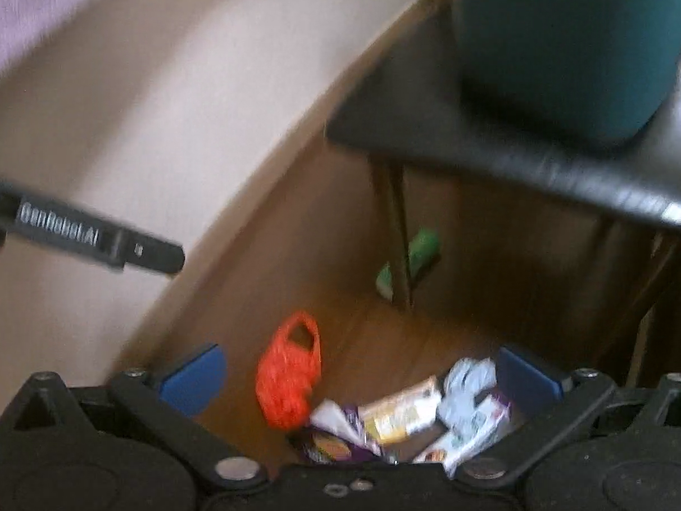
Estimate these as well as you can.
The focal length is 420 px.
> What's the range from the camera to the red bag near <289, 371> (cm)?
Approx. 71.8 centimeters
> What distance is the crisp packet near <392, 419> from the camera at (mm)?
Approx. 631 millimeters
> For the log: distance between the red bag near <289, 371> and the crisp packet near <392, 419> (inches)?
Approx. 8.1 inches
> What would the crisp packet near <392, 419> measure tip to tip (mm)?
Approx. 129 millimeters
